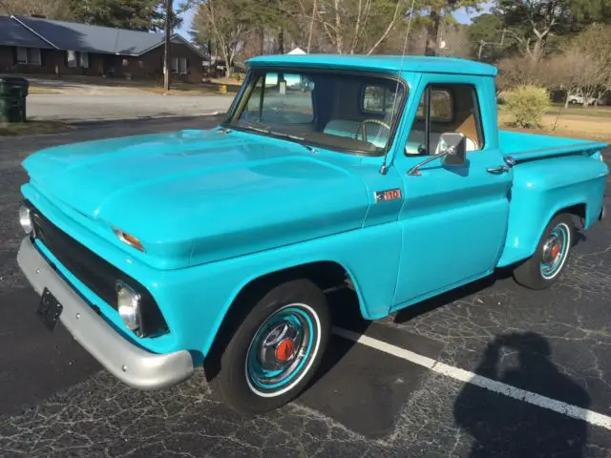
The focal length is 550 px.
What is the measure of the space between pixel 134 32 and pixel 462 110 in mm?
55913

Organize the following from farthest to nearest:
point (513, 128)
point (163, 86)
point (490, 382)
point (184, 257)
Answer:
point (163, 86) > point (513, 128) > point (490, 382) > point (184, 257)

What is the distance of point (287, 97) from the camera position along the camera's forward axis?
3.82 meters

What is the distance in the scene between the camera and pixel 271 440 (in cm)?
283

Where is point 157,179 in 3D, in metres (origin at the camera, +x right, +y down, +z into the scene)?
(-0.74, -0.24, 2.71)

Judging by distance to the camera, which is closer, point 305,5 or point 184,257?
point 184,257

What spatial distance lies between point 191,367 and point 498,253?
2.56 meters

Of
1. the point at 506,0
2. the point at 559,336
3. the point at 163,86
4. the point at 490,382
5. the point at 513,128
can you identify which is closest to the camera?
the point at 490,382

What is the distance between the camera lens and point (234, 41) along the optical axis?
65.6 meters

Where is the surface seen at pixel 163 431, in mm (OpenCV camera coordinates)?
(-738, 1056, 2842)

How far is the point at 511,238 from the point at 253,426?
8.03 feet

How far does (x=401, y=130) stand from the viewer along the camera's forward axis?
324 centimetres

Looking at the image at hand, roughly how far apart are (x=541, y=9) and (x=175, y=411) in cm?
5933

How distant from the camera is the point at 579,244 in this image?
657 centimetres

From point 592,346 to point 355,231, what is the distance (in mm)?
2260

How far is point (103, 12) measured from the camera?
60438mm

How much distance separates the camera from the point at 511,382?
11.5 feet

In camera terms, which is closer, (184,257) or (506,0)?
(184,257)

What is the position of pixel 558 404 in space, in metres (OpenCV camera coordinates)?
(1.52, 1.05, 3.27)

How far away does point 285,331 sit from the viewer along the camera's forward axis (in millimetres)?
2973

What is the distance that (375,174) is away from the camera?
308cm

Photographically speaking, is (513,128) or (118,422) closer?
(118,422)

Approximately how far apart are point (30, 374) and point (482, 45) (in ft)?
198
